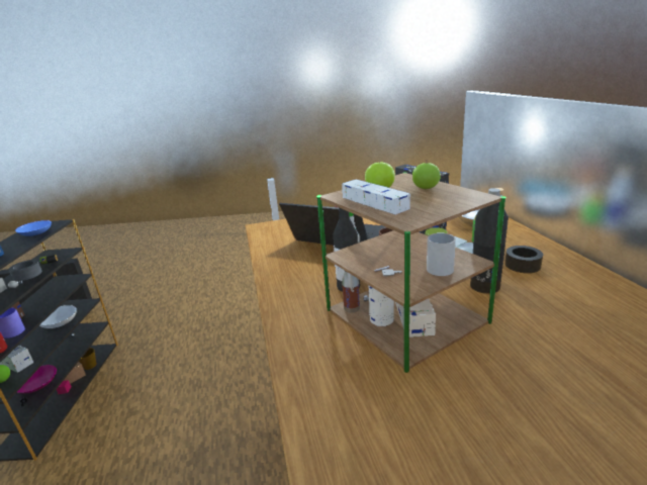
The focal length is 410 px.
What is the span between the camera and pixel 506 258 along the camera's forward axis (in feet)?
4.462

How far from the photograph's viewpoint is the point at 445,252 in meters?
0.963

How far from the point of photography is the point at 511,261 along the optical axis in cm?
134.0

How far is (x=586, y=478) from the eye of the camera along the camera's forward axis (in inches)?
27.33

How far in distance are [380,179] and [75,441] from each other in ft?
5.446

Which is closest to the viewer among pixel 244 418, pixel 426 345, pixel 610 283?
pixel 426 345

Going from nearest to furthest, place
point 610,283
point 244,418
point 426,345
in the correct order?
point 426,345, point 610,283, point 244,418

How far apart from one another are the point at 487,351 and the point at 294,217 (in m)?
0.856

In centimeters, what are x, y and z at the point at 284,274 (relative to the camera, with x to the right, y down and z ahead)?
(-13.7, 11.2, 144.3)

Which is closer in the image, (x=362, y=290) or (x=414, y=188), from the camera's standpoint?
(x=414, y=188)

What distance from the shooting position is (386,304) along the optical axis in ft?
3.530

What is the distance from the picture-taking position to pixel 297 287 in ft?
4.439

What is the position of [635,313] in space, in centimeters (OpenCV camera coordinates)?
(82.9, 19.0, 108.9)

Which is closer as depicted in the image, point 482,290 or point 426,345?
point 426,345

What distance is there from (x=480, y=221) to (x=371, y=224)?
0.648 meters

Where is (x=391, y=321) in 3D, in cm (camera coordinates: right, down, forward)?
(18.5, 21.5, 110.9)

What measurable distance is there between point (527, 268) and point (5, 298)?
1.921 m

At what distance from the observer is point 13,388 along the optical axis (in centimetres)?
155.8

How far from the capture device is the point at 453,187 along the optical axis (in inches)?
41.44

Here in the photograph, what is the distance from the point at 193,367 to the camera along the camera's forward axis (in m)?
2.050

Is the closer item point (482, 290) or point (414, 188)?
point (414, 188)

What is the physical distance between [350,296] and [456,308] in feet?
0.992

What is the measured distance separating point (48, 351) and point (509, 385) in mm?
1813
